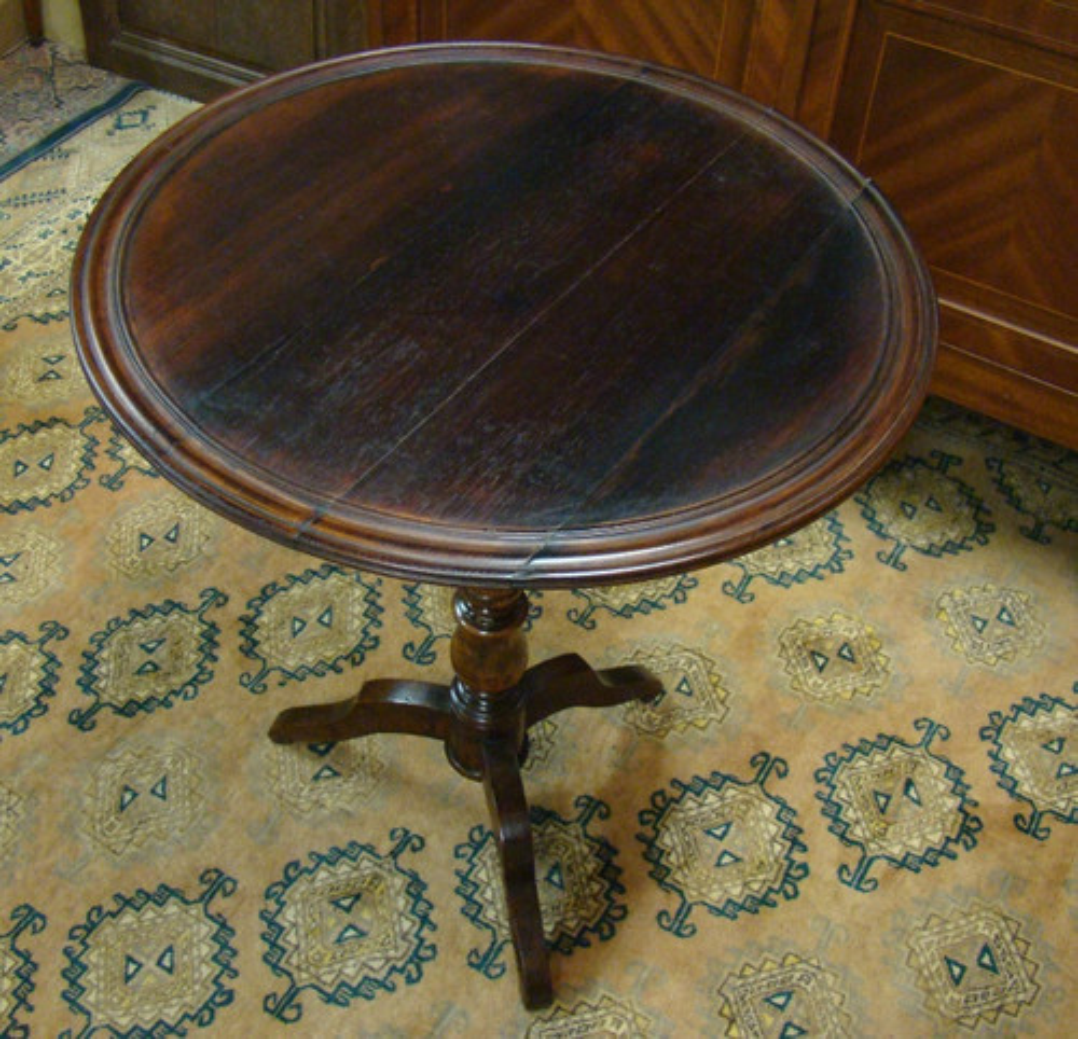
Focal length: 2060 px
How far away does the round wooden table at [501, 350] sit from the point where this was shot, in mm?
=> 1720 mm
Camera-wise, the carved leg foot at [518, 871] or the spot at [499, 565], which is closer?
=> the spot at [499, 565]
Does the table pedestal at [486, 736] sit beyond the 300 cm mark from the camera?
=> no
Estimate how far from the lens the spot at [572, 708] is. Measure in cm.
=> 219.5 cm
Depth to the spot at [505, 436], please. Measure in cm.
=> 165.0 cm
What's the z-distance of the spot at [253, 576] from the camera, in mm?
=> 2342 mm
